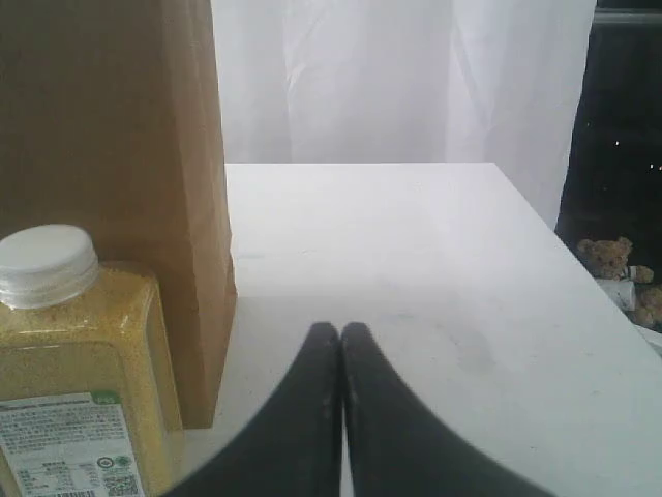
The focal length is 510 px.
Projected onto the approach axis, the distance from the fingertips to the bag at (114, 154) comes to 13.8 centimeters.
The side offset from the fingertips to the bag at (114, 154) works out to 10.2 centimeters to the left.
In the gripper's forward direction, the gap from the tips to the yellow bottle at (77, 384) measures 9.4 centimeters.
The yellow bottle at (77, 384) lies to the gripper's left.
